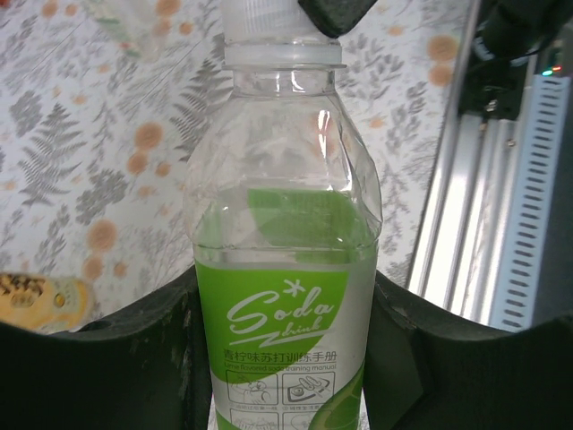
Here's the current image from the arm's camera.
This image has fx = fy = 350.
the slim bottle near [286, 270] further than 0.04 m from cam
Yes
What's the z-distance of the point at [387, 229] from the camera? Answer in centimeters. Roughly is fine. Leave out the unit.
41
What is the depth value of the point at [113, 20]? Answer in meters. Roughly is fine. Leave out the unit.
0.43
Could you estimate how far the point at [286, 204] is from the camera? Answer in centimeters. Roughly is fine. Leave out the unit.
8
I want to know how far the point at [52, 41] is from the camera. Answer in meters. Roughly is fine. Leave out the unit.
0.54
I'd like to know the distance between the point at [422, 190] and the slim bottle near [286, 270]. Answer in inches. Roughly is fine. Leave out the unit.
15
